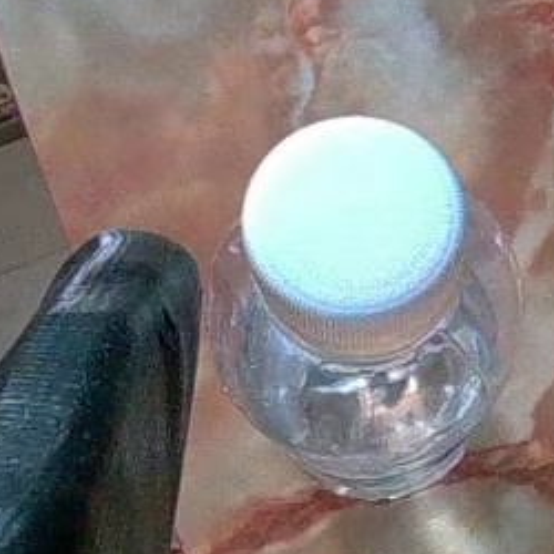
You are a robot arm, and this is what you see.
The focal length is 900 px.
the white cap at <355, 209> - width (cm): 2.6
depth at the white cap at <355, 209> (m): 0.106
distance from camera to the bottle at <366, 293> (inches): 3.9
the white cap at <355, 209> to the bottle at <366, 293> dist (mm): 12
